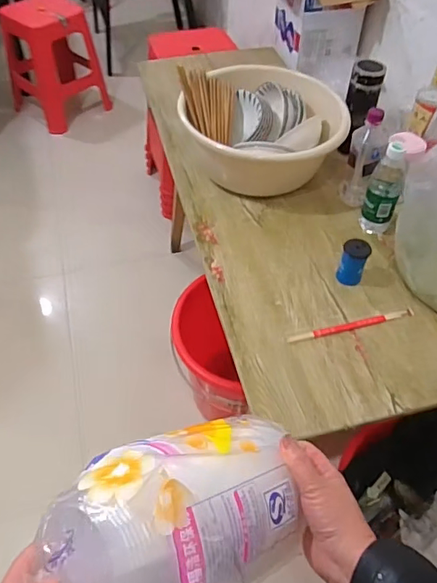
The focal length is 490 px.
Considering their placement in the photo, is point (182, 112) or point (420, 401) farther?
point (182, 112)

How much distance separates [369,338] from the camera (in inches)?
32.86

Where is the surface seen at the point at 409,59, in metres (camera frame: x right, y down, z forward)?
(0.464, -0.563, 1.185)

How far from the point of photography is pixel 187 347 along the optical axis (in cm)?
123.4

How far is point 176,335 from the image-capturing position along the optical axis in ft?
4.061

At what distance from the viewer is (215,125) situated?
1.057 m

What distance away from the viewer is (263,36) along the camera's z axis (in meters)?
1.676

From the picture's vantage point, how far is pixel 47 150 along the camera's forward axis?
7.726 feet

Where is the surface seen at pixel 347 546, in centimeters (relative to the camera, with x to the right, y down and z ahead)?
(10.8, 21.4, 41.6)

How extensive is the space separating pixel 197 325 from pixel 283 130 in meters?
0.512

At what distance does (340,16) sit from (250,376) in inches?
39.70

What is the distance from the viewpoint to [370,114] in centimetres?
90.7

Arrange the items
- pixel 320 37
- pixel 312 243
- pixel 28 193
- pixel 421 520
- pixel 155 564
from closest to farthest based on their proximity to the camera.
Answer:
pixel 155 564
pixel 312 243
pixel 421 520
pixel 320 37
pixel 28 193

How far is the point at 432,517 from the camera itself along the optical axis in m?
1.228

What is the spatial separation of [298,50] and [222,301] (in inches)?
32.92

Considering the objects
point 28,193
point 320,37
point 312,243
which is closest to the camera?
point 312,243

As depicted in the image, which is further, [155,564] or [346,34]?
[346,34]

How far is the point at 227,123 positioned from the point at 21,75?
196.6cm

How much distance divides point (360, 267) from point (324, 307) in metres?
0.098

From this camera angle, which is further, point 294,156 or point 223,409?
point 223,409

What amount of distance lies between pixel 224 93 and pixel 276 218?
1.046ft

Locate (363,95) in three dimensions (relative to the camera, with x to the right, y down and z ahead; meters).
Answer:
(0.309, -0.418, 1.042)

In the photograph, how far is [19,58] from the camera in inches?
98.99
